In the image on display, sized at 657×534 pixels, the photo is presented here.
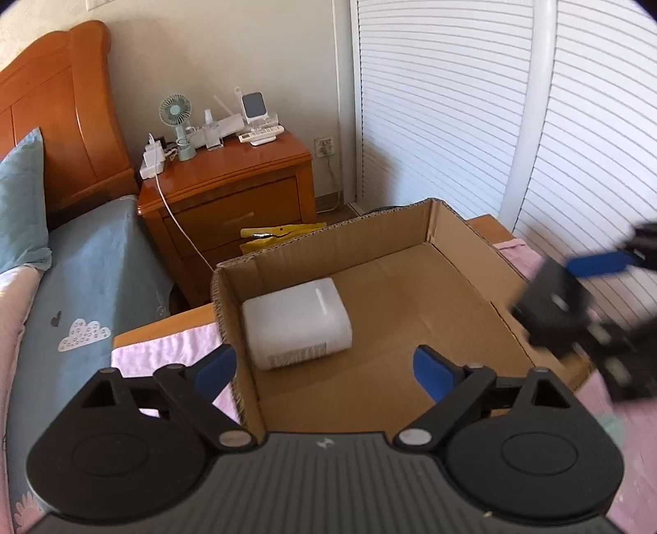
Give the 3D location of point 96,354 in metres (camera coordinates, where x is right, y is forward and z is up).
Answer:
(-0.373, 0.385, -0.128)

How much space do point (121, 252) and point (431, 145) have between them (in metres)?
0.846

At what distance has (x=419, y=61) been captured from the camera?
65.6 centimetres

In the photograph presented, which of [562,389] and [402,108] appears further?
[402,108]

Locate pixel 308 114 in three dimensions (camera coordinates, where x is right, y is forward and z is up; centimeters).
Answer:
(-6.0, 105.6, 61.9)

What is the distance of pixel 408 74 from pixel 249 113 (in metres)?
0.478

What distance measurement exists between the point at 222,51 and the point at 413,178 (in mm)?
771

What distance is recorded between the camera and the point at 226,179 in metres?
0.700

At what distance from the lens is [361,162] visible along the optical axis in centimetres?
120.5

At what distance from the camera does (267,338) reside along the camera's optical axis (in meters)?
0.234

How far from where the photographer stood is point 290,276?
0.310 m

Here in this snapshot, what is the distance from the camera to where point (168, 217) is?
2.259 feet

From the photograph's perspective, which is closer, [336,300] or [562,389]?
[562,389]

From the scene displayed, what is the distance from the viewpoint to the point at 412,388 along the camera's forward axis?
232mm

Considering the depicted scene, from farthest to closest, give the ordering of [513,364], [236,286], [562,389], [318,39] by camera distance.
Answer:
1. [318,39]
2. [236,286]
3. [513,364]
4. [562,389]

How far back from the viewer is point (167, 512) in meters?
0.035

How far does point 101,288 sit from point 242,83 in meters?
0.806

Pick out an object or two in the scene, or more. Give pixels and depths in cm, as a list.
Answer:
- white plastic container (296,324): 24.1 cm
- wooden nightstand (229,189): 72.3 cm
- small fan (177,118): 72.4 cm
- open cardboard box (460,246): 30.3 cm
